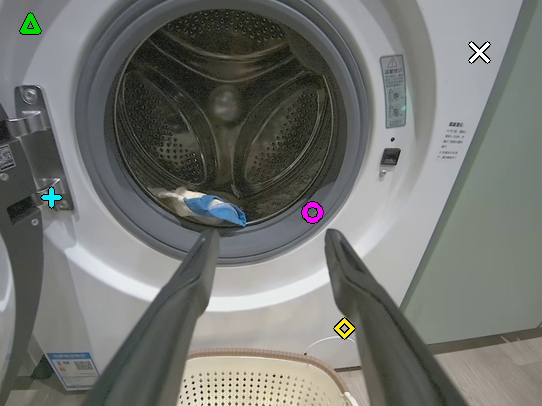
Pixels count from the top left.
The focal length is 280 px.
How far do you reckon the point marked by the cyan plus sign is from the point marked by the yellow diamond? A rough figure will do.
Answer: 19 inches.
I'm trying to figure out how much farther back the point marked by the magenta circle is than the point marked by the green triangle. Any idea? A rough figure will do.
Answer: 6 inches.
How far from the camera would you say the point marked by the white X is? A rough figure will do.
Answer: 11 inches.
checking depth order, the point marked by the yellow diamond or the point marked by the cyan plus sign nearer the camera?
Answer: The point marked by the cyan plus sign.
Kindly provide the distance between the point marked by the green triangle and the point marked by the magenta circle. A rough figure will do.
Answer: 14 inches.
